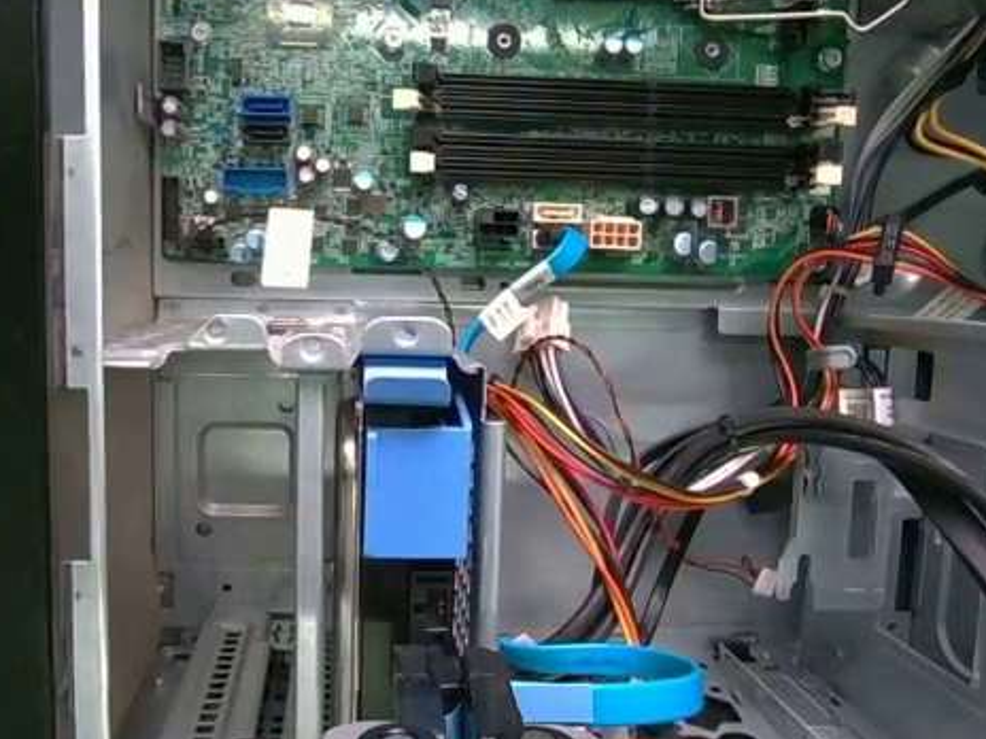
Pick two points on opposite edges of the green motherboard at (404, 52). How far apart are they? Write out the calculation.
True span: about 24.5 cm
Edges: (157, 46), (845, 64)
Span in the image = sqrt((845 - 157)^2 + (64 - 46)^2) = 688 px
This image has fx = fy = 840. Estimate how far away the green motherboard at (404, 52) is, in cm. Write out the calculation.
Distance = focal length * true span / span in the image = 840 * 24.5 / 688 = 29.9 cm
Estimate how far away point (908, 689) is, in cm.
26.8
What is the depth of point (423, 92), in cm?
28.5
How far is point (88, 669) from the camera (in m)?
0.157
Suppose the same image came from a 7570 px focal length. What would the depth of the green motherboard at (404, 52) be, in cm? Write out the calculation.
Distance = focal length * true span / span in the image = 7570 * 24.5 / 688 = 269.6 cm
